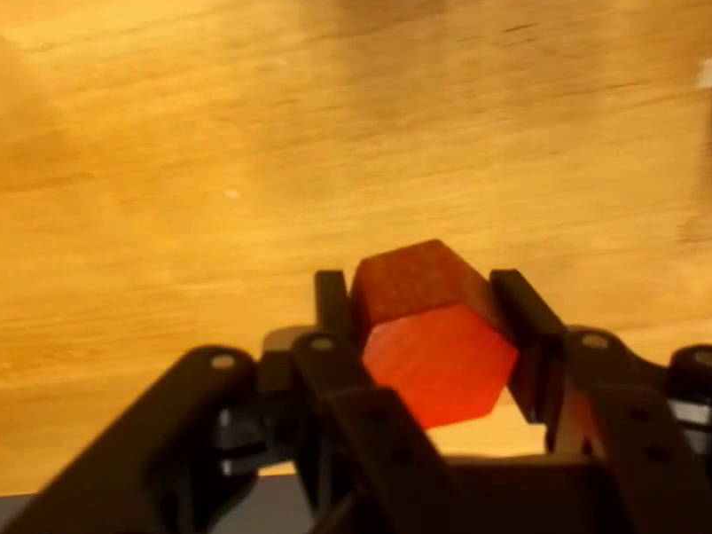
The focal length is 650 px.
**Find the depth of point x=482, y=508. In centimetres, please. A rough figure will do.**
It's 8 centimetres away.

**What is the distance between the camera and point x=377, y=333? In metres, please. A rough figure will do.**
About 0.14 metres.

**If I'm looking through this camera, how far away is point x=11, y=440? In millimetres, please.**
The camera is 473 millimetres from point x=11, y=440.

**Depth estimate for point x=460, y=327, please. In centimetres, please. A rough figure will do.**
14 centimetres or so.

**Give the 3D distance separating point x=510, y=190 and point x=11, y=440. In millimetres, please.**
About 404 millimetres, straight-line.

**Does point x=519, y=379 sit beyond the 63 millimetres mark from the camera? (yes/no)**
Yes.

